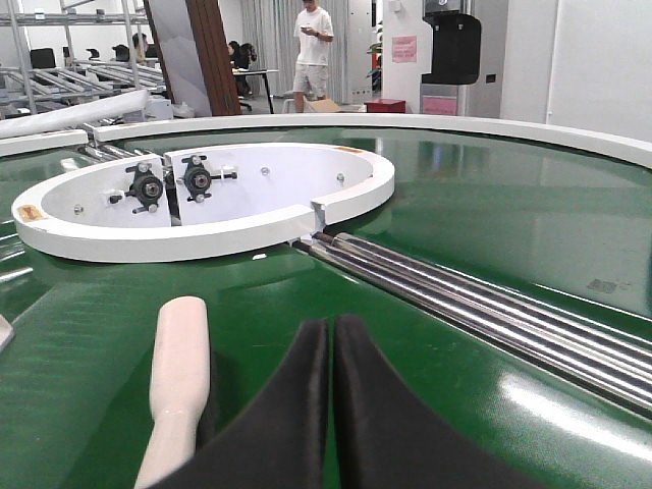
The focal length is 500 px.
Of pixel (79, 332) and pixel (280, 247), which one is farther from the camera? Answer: Pixel (280, 247) is the farther one.
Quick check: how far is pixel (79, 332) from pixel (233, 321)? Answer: That's roughly 14.6 centimeters.
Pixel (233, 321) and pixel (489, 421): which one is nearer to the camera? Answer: It looks like pixel (489, 421) is nearer.
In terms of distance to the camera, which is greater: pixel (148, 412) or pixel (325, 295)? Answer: Looks like pixel (325, 295).
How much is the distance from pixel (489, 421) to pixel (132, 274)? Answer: I get 43.0 centimeters.
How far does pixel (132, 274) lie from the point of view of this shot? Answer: Close to 60.0 centimeters.
